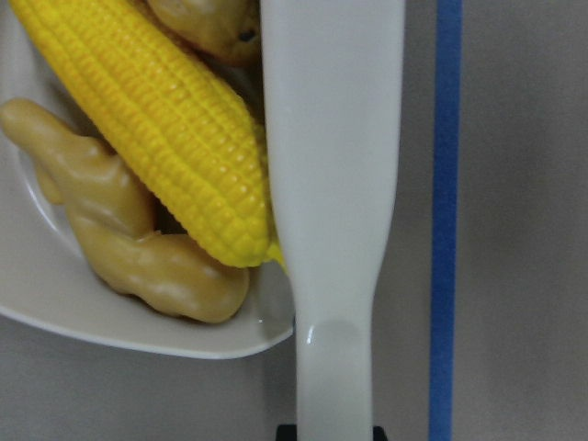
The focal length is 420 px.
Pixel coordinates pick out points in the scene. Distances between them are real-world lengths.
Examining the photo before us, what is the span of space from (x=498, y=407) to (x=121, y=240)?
6.83 inches

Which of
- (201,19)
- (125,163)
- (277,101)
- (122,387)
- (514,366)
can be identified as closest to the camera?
(277,101)

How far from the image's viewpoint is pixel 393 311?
0.612 feet

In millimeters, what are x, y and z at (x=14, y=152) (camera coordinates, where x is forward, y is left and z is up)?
(191, 127, 30)

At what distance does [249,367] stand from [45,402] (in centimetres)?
11.1

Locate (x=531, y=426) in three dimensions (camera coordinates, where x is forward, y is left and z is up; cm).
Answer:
(18.3, -10.2, -9.0)

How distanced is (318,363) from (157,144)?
0.086 metres

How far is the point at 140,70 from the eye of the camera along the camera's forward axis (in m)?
0.142

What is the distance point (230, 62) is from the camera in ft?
0.494

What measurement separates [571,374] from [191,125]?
0.182 meters

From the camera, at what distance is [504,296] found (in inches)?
7.03

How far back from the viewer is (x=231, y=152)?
13.5 centimetres

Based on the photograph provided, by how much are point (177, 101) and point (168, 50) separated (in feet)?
0.064

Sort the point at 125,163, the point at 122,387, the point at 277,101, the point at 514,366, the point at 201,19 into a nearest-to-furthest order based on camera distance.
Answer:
the point at 277,101
the point at 201,19
the point at 125,163
the point at 514,366
the point at 122,387

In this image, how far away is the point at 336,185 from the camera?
0.367 ft

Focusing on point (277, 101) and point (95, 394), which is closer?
point (277, 101)

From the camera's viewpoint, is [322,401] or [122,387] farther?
[122,387]

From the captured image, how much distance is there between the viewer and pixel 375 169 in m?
0.112

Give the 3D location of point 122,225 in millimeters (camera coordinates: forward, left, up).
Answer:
(164, 66, -2)

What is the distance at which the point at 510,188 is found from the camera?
6.84 inches

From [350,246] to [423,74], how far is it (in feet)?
0.318

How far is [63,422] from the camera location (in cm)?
21.6
